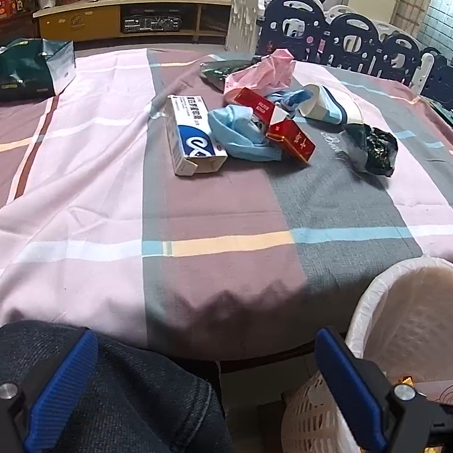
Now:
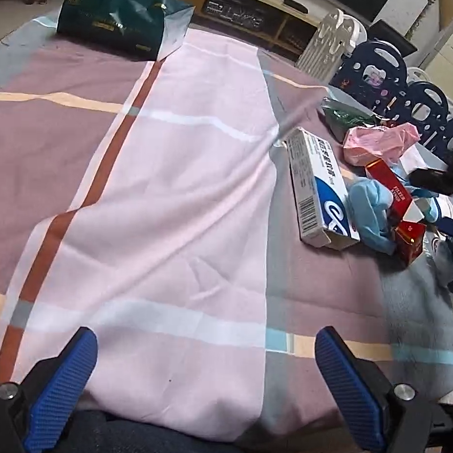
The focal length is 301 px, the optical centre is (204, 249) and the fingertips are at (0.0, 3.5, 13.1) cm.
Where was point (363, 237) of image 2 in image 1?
[233, 152]
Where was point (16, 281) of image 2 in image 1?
out of view
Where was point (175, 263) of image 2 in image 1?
[60, 215]
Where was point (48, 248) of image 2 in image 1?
out of view
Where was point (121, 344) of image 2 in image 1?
[32, 273]
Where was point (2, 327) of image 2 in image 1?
out of view
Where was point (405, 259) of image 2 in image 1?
[297, 158]
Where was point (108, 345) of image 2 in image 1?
[24, 276]
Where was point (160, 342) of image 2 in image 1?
[57, 266]
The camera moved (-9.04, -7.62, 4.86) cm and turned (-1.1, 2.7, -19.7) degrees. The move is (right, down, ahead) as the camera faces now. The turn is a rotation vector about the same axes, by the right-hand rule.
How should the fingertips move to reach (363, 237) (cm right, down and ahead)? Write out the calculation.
In image 1: (233, 152)
Lens distortion: too large to triangulate
Estimated depth ≈ 24.4 cm
Right of the camera ≈ 14.3 cm
Down from the camera ≈ -1.1 cm
Offset = (right, down, depth) - fingertips = (14.3, -1.1, 24.4) - (0.0, 3.5, 13.1) = (14.3, -4.6, 11.3) cm
Would the fingertips close on that exact spot? no
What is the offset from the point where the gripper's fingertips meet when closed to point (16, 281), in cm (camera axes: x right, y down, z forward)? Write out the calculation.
In image 1: out of view, so can't triangulate
Estimated depth ≈ 12.8 cm
Right of the camera ≈ -9.3 cm
Down from the camera ≈ 1.6 cm
Offset = (right, down, depth) - fingertips = (-9.3, 1.6, 12.8) - (0.0, 3.5, 13.1) = (-9.3, -1.9, -0.3) cm
Would the fingertips close on that exact spot? no
